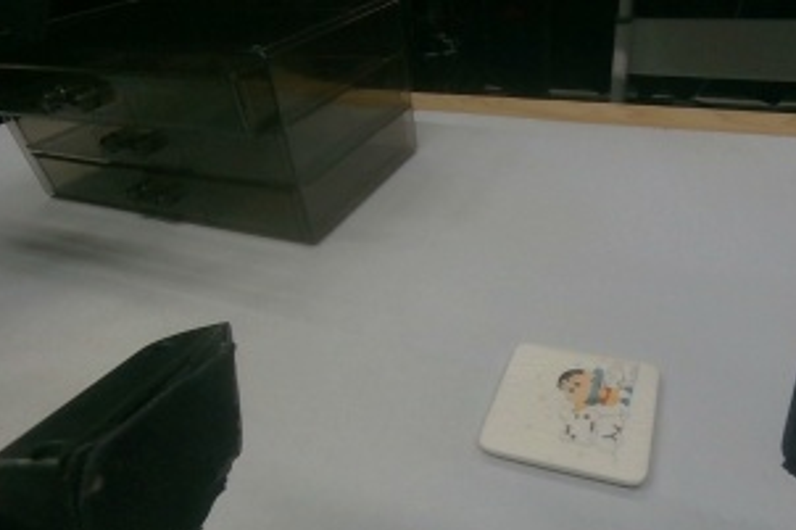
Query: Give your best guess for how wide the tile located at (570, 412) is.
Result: Roughly 5.9 centimetres
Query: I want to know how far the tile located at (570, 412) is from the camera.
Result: Roughly 21.1 centimetres
